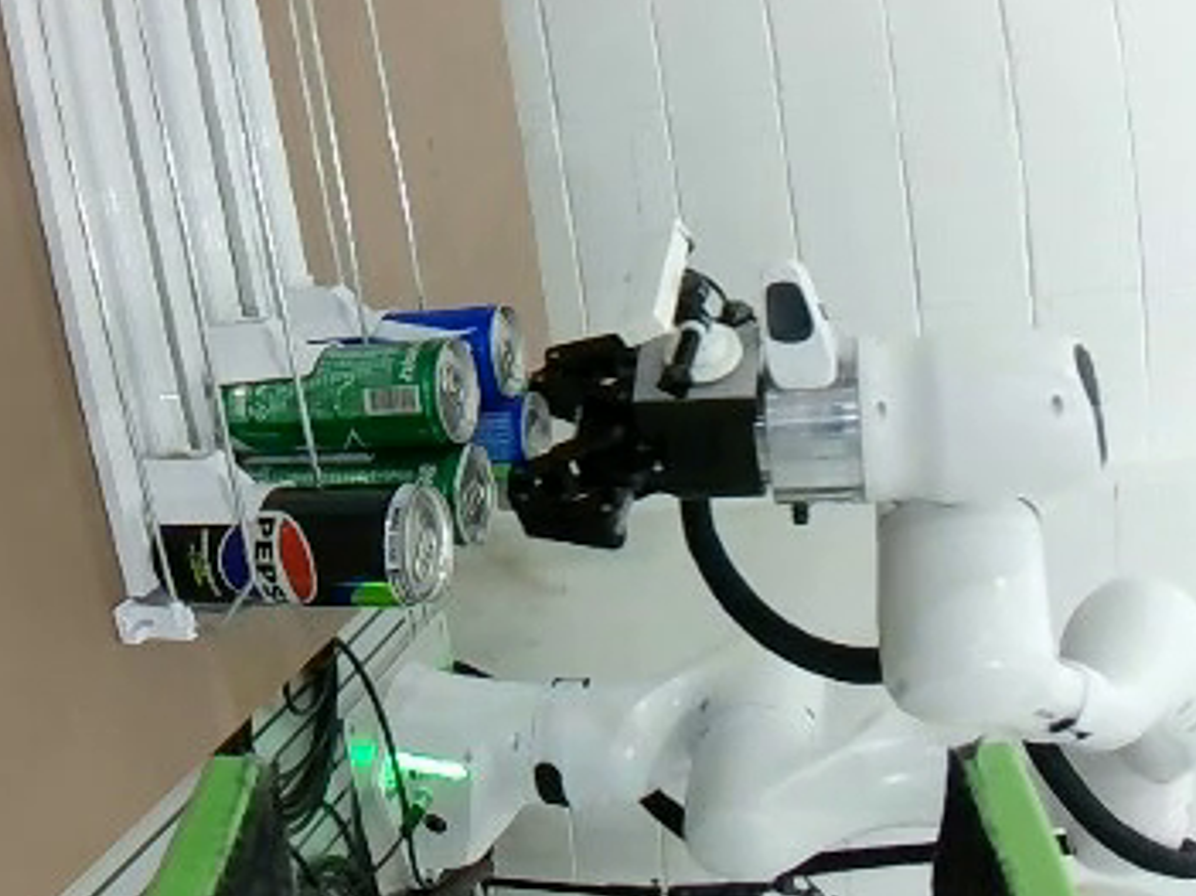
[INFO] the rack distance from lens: 0.620 metres.
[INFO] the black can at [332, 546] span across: 0.052 metres.
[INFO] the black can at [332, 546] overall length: 0.138 metres.
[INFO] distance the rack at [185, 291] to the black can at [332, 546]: 0.169 metres.
